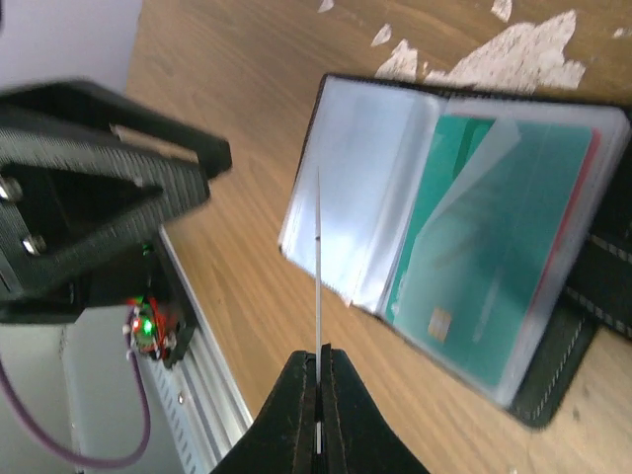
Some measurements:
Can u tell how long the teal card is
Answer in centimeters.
Somewhere around 8.6 centimeters.
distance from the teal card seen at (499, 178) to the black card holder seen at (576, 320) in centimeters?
Looks like 4.9 centimeters.
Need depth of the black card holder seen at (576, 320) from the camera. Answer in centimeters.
Its depth is about 11.6 centimeters.
